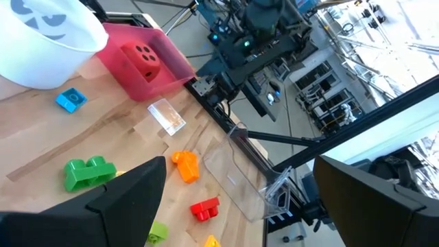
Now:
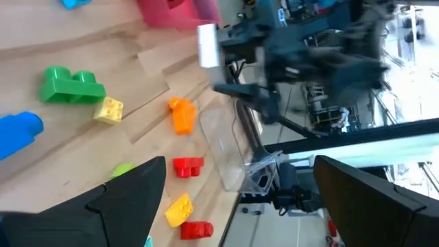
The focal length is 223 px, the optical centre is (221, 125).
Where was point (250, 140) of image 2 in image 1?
[259, 166]
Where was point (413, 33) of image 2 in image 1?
[374, 19]
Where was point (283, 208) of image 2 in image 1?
[315, 222]
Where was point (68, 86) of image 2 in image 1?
[85, 172]
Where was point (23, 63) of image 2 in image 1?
[47, 167]
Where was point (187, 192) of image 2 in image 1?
[212, 234]
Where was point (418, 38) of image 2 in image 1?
[381, 22]
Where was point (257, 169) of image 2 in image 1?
[274, 190]
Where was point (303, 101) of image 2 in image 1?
[303, 112]
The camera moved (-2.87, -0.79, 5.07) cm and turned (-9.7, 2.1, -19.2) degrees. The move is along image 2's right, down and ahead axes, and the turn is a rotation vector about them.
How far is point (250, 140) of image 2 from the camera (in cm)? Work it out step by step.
In image 1: (259, 166)
Lens distortion: small
Without the rotation = (259, 166) rotated by (9.7, -2.1, 19.2) degrees = (241, 137)
Shift in x = 241 - 250 = -9 px, too small to triangulate
Depth ≈ 80.5 cm
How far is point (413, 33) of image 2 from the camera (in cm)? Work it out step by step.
In image 1: (374, 19)
Lens distortion: small
Without the rotation = (374, 19) rotated by (9.7, -2.1, 19.2) degrees = (407, 33)
Shift in x = 407 - 413 = -6 px, too small to triangulate
Depth ≈ 407.5 cm
